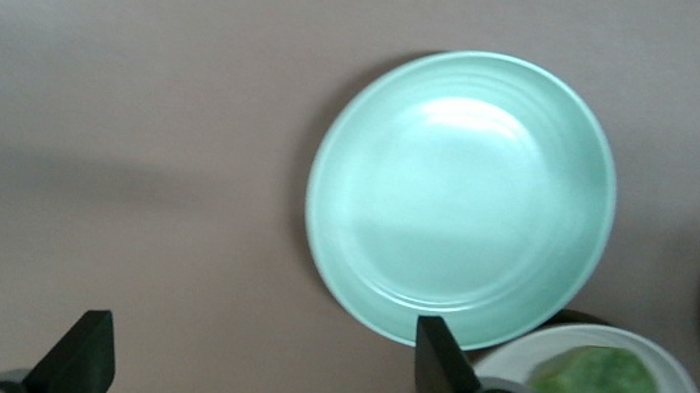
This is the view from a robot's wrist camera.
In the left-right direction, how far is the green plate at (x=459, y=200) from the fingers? right: 11.9 centimetres
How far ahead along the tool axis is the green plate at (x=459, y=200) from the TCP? 18.3 centimetres
